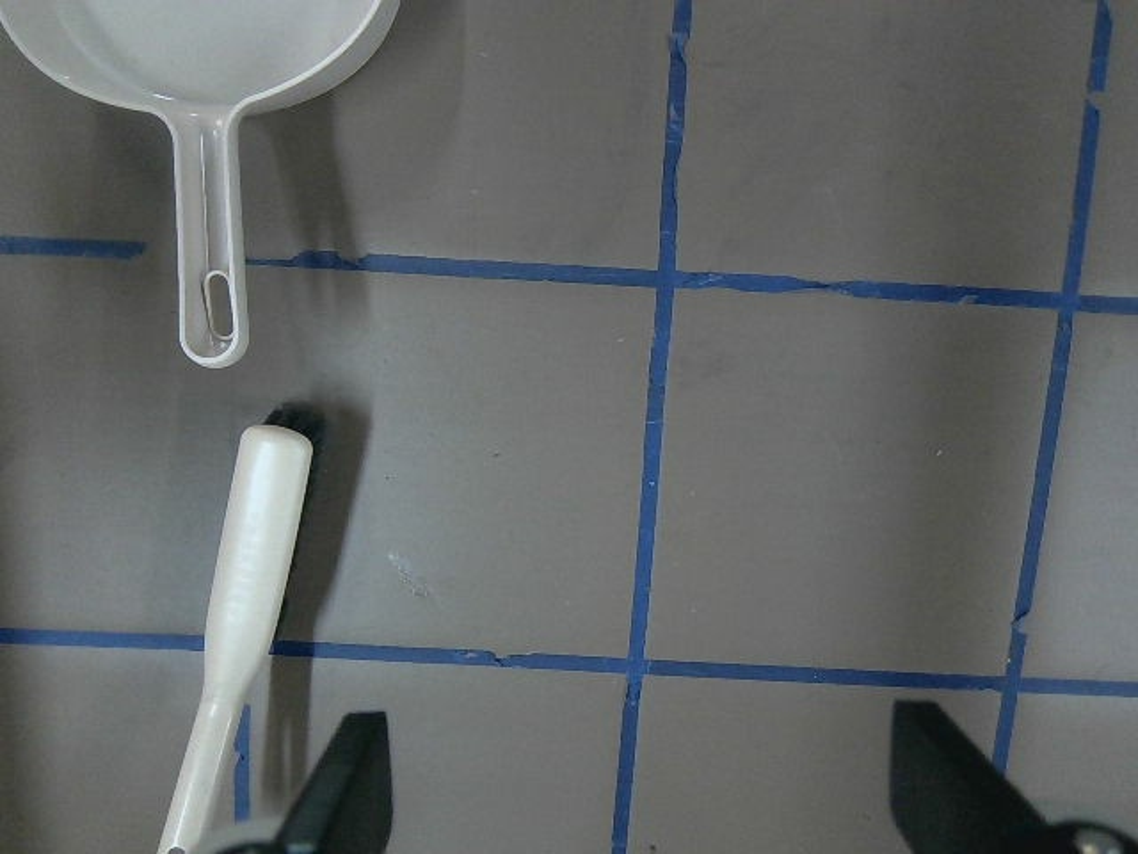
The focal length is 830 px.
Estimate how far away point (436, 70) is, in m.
0.464
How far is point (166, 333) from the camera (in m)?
0.487
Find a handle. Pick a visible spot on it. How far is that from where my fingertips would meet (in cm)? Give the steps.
Where the fingertips would meet: pixel (633, 724), depth ≈ 16.0 cm
Handle: pixel (207, 177), depth ≈ 40.7 cm
Ahead = object depth - fingertip depth = 40.7 - 16.0 = 24.7 cm
Right of the fingertips ≈ -19.2 cm
Down from the fingertips ≈ -18.1 cm
Distance = √(ahead² + right² + down²) = √(24.7² + (-19.2)² + (-18.1)²) = 36.1 cm
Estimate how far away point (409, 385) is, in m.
0.491
